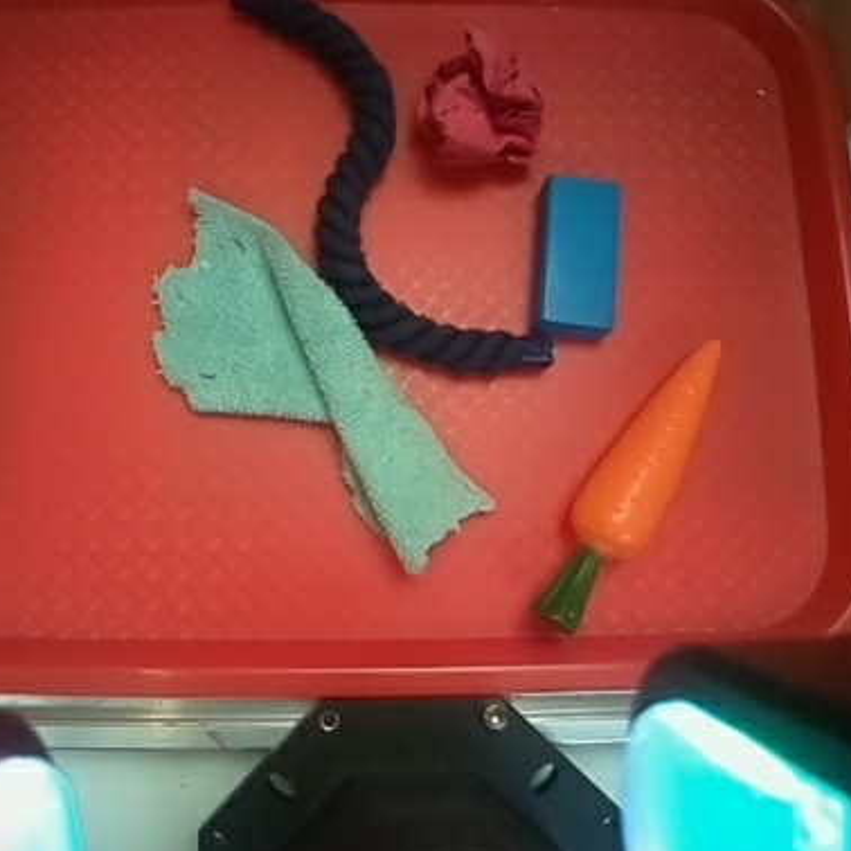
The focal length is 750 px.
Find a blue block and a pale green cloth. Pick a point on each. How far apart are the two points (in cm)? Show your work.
Blue block: at (577, 255), depth ~ 30.4 cm
Pale green cloth: at (296, 370), depth ~ 30.4 cm
Offset in the image plane ~ 12.5 cm
Depth offset = 30.4 - 30.4 = 0.0 cm
Total distance = sqrt(offset in the image plane**2 + depth offset**2) = sqrt(12.5**2 + 0.0**2) = 12.5 cm
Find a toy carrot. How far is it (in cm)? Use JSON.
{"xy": [642, 473], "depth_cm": 29.0}
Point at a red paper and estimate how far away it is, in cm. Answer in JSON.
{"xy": [480, 109], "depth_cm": 30.2}
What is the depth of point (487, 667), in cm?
28.0
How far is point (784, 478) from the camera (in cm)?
30.8
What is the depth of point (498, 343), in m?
0.301
